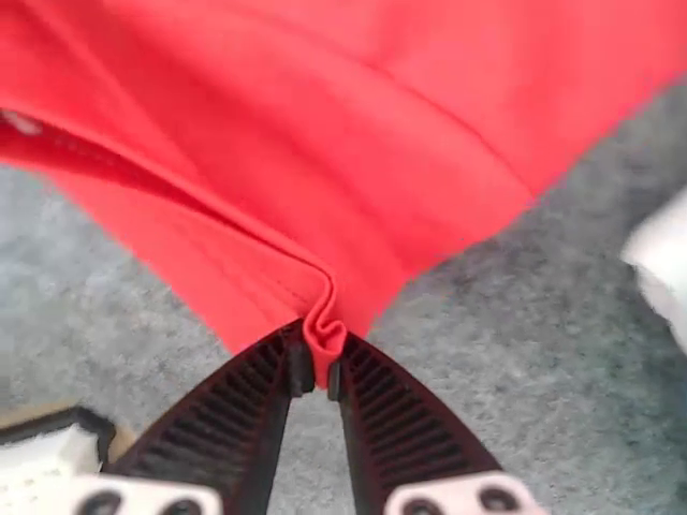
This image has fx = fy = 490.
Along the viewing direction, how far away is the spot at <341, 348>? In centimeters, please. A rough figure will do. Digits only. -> 13
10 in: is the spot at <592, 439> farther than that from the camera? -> no
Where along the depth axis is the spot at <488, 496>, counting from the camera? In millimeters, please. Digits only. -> 74
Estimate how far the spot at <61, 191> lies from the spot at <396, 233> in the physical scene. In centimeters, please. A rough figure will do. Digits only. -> 10
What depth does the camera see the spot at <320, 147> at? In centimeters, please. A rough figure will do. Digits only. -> 13
